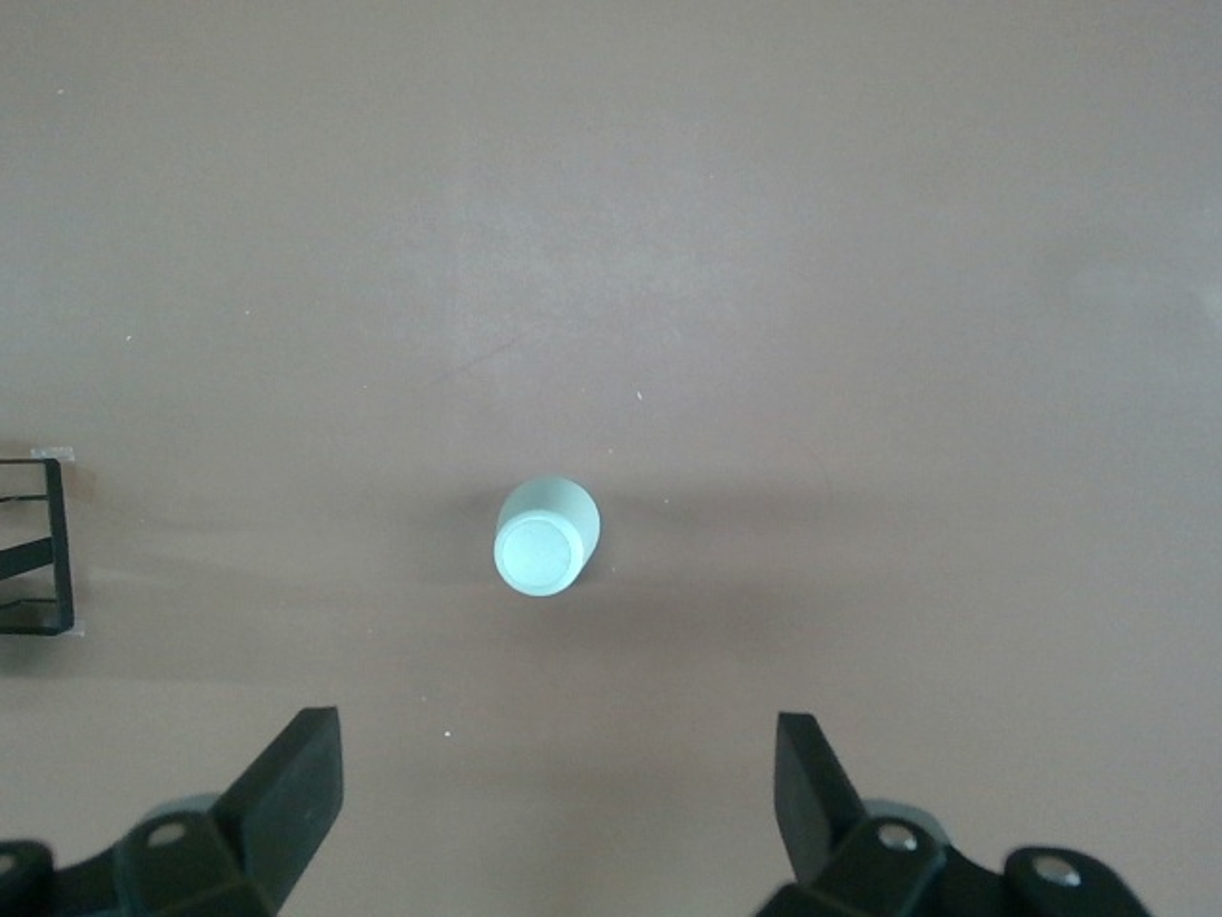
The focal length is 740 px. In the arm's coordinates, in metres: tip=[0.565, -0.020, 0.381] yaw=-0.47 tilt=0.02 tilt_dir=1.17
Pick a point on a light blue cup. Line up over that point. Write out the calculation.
Light blue cup: pixel (548, 524)
Going straight down, the gripper lands at: (597, 493)
Gap right in the image ≈ -0.028 m
Gap up in the image ≈ -0.006 m
Image right, in the arm's axes = (cos(yaw), sin(yaw)) = (cos(-0.47), sin(-0.47)) = (0.892, -0.453)
Image up, in the arm's axes = (-sin(yaw), cos(yaw)) = (0.453, 0.892)
Move = gap right × image right + gap up × image up = -0.028 × (0.892, -0.453) + (-0.006) × (0.453, 0.892) = (-0.028, 0.007) m
Target = tip + move = (0.565, -0.020) + (-0.028, 0.007) = (0.537, -0.013) m
Distance to move = √((-0.028)² + 0.007²) = 0.029 m
Lined up already (within 0.02 m)? 0.029 ≥ 0.02, so no
